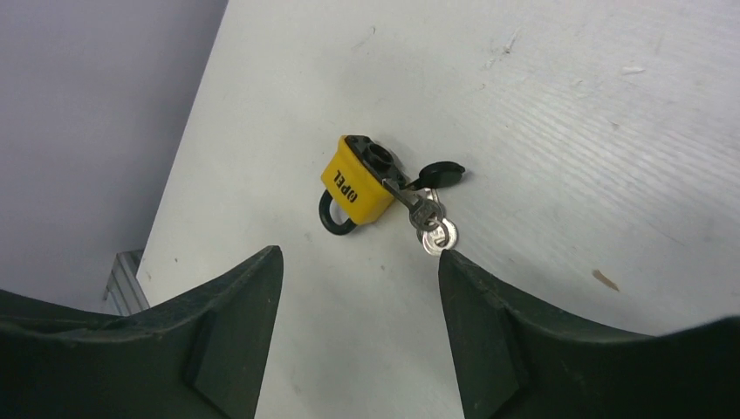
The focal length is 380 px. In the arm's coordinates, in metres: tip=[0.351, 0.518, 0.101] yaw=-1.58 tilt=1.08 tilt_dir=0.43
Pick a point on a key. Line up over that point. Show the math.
Key: at (440, 175)
Spot straight below the gripper: (454, 247)
Gap right in the picture ≈ 0.002 m
Gap up in the picture ≈ 0.039 m
Picture right, in the arm's axes = (cos(yaw), sin(yaw)) = (cos(-1.58), sin(-1.58)) = (-0.009, -1.000)
Picture up, in the arm's axes = (-sin(yaw), cos(yaw)) = (1.000, -0.009)
Move = gap right × picture right + gap up × picture up = 0.002 × (-0.009, -1.000) + 0.039 × (1.000, -0.009) = (0.039, -0.002) m
New position = tip + move = (0.351, 0.518) + (0.039, -0.002) = (0.390, 0.516) m
Length of the move = √(0.039² + (-0.002)²) = 0.039 m
Already lined up (within 0.02 m)? 0.039 ≥ 0.02, so no
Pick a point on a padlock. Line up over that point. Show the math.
Padlock: at (358, 169)
Spot straight below the gripper: (454, 247)
Gap right in the picture ≈ -0.046 m
Gap up in the picture ≈ 0.046 m
Picture right, in the arm's axes = (cos(yaw), sin(yaw)) = (cos(-1.58), sin(-1.58)) = (-0.009, -1.000)
Picture up, in the arm's axes = (-sin(yaw), cos(yaw)) = (1.000, -0.009)
Move = gap right × picture right + gap up × picture up = -0.046 × (-0.009, -1.000) + 0.046 × (1.000, -0.009) = (0.046, 0.046) m
New position = tip + move = (0.351, 0.518) + (0.046, 0.046) = (0.397, 0.564) m
Length of the move = √(0.046² + 0.046²) = 0.065 m
Already lined up (within 0.02 m)? 0.065 ≥ 0.02, so no
